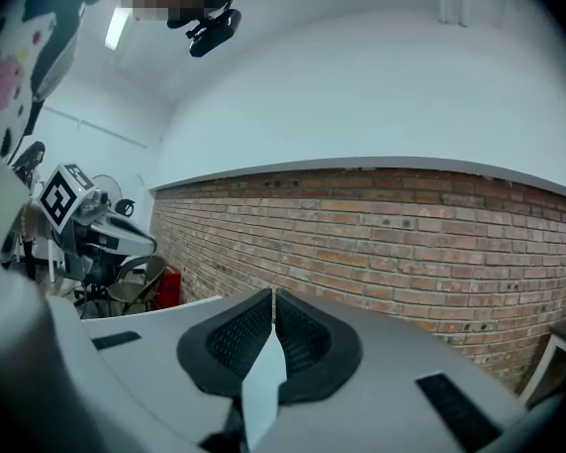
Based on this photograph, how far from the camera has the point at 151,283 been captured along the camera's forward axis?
876 mm

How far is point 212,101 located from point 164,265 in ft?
5.548

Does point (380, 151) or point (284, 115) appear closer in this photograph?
point (380, 151)

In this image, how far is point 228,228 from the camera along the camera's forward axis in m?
0.998

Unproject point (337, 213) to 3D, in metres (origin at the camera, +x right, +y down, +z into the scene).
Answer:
(0.255, -0.058, 0.670)

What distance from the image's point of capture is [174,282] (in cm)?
120.6

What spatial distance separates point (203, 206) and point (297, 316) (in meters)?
1.326

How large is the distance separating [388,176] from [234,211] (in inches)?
36.23

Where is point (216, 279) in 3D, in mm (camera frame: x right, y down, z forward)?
(-480, 386, 998)

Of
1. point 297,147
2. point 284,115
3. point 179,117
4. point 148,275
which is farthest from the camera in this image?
point 179,117

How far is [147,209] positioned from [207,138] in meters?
1.954

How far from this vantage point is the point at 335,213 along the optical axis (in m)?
0.675

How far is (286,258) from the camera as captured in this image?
30.13 inches

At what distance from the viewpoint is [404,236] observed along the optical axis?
0.527 m

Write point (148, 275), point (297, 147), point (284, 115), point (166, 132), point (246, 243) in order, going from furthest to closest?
1. point (166, 132)
2. point (148, 275)
3. point (246, 243)
4. point (284, 115)
5. point (297, 147)

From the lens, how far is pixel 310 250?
0.713 m

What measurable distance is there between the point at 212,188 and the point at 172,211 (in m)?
0.819

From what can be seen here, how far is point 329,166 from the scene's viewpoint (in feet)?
2.073

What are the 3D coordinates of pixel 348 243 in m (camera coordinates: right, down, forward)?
(0.291, 0.076, 0.633)

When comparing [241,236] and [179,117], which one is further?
[179,117]

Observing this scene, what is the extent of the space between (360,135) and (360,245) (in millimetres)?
459

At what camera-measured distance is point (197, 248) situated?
3.787ft

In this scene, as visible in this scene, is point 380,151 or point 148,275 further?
point 148,275
